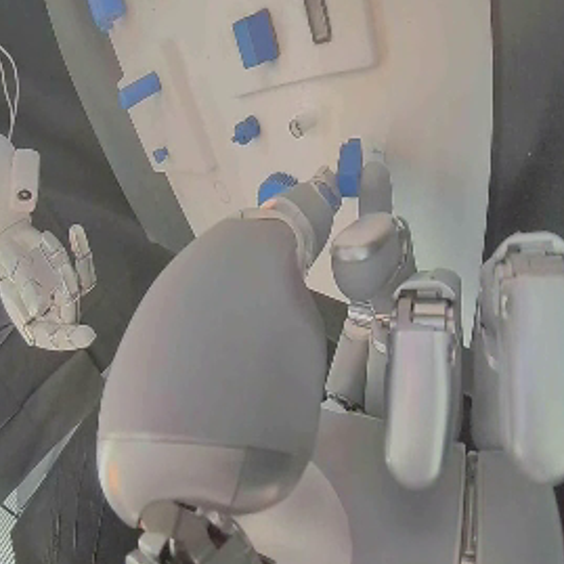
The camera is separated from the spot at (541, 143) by 3.3 in.
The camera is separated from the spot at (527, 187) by 3.9 in.
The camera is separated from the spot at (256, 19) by 4.8 in.
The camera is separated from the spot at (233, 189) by 10.8 in.
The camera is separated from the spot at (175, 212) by 17.4 in.
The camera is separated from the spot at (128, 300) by 46.8 in.
